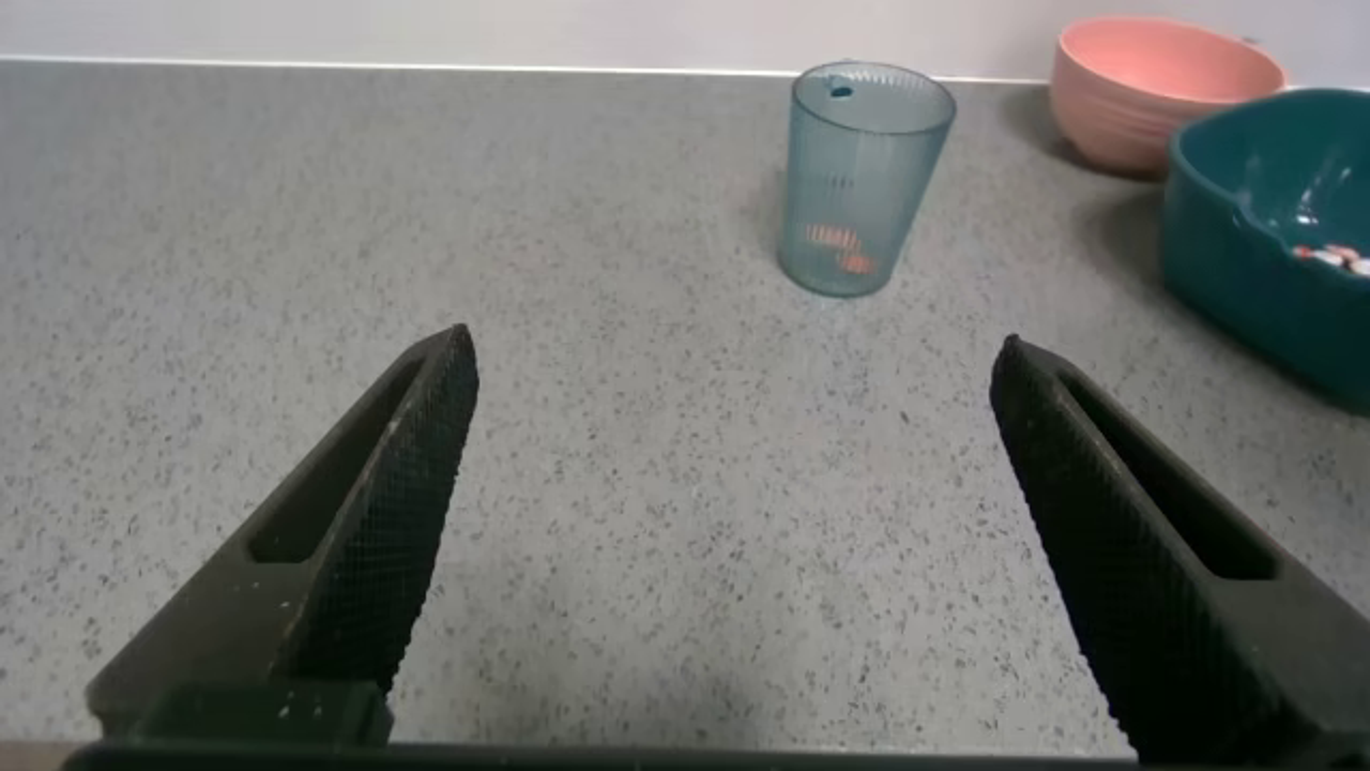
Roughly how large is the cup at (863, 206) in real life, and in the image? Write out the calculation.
Physical size ≈ 13.1 cm
Endpoints: (855, 296), (876, 64)
Apparent size = √((876 - 855)² + (296 - 64)²) = 233 px
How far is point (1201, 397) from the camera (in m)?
0.363
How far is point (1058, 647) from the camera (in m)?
0.270
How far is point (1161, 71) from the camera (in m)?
0.535
